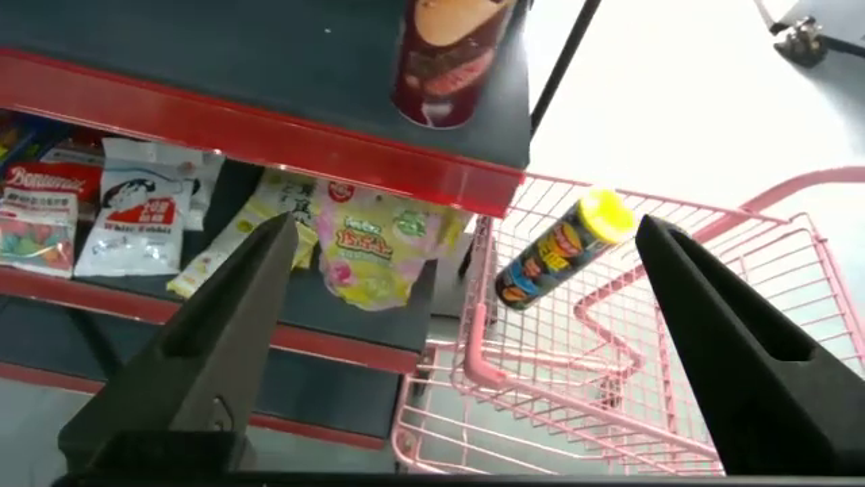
What does the yellow-lidded chip can located at (x=561, y=250) measure across (m)? No need to be exact.
about 0.06 m
Work out how far the yellow-lidded chip can located at (x=561, y=250) is from the camera's viewpoint. I need it in m. No need to be exact.
about 0.51 m
